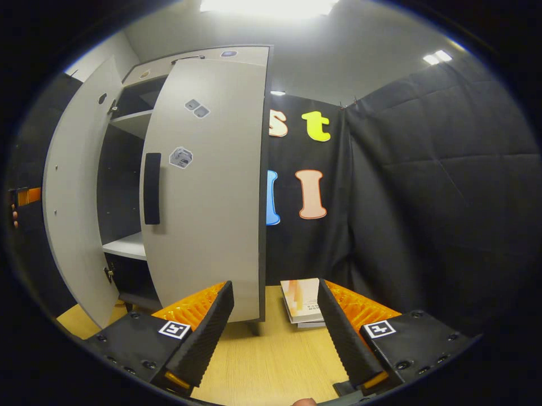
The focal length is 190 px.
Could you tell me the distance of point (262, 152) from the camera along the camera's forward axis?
0.368 meters

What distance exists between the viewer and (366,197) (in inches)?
34.44

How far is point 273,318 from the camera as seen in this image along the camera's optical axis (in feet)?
1.772

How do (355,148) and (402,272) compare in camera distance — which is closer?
(402,272)

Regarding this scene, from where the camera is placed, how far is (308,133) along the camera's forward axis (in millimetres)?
977

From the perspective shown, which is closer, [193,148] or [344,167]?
[193,148]

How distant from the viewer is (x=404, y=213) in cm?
62.7

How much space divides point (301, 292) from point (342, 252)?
0.472 metres

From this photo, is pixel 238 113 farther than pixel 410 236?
No

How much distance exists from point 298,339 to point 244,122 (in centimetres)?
71.9

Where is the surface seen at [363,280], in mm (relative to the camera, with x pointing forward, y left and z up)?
(800, -502, -478)

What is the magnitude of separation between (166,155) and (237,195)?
0.181m

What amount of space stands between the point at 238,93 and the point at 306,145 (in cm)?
68.4

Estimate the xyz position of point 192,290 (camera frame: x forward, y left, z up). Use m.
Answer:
(0.341, 0.182, -0.227)

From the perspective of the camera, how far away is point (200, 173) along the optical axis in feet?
1.104

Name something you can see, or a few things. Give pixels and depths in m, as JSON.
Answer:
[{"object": "cabinet", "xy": [122, 186], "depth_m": 0.462}, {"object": "thin book", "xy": [302, 301], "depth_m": 0.528}]

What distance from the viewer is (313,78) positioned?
3.435 feet

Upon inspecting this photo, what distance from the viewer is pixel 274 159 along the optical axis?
893mm
